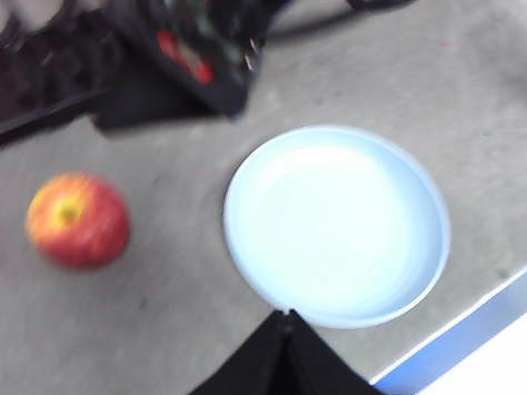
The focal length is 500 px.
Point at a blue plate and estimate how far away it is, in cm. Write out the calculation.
Location: (336, 220)
Edge pixels: (231, 183), (441, 269)
Apparent span = sqrt((441 - 231)^2 + (269 - 183)^2) = 227 px
True span: about 19.7 cm
Distance from the camera = focal length * true span / apparent span = 500 * 19.7 / 227 = 43.4 cm
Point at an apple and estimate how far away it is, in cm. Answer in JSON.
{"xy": [77, 215], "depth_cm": 37.5}
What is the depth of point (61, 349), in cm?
38.9
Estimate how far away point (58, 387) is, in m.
0.376
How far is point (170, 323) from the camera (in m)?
0.407
